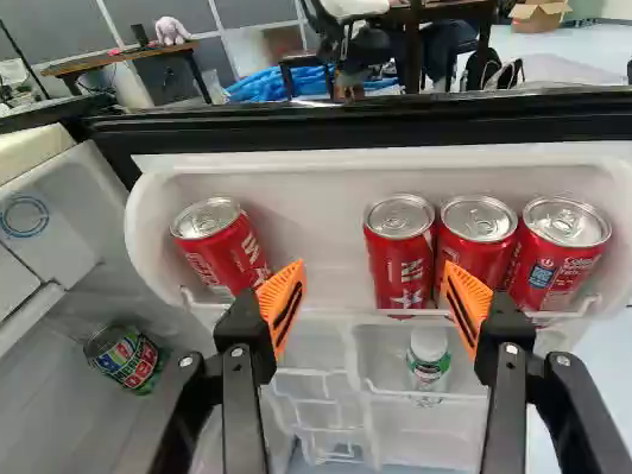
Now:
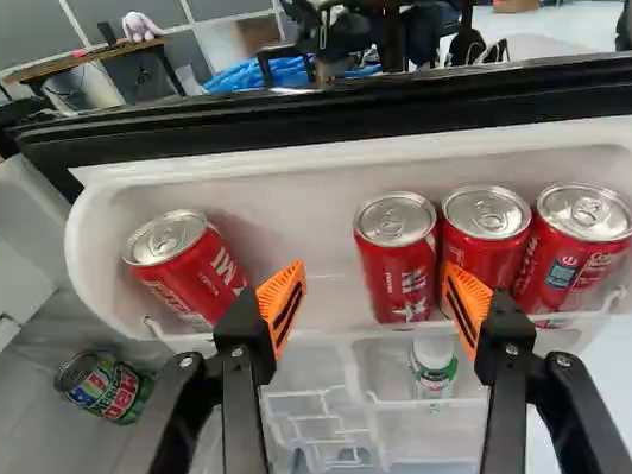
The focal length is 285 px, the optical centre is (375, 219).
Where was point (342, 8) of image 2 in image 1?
[364, 23]
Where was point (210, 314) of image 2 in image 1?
[235, 287]
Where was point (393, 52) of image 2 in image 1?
[411, 67]
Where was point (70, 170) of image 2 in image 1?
[132, 157]
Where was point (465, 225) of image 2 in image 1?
[459, 228]
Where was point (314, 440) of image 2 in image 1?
[312, 427]
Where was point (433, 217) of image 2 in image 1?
[431, 217]
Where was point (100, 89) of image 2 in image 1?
[129, 87]
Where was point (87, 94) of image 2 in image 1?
[117, 91]
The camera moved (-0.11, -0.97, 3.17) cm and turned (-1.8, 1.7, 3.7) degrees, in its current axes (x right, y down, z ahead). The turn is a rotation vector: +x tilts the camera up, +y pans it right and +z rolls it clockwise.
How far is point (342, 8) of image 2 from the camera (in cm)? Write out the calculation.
In image 1: (364, 23)
Lens distortion: small
Without the rotation = (364, 23) rotated by (1.8, -1.7, -3.7) degrees = (342, 10)
Disparity in y = 10 - 8 = 2 px, too small to triangulate
Depth by eye: about 184.2 cm
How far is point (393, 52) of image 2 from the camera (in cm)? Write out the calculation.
In image 1: (411, 67)
Lens distortion: small
Without the rotation = (411, 67) rotated by (1.8, -1.7, -3.7) degrees = (393, 54)
Disparity in y = 54 - 52 = 2 px, too small to triangulate
Depth by eye: about 205.7 cm
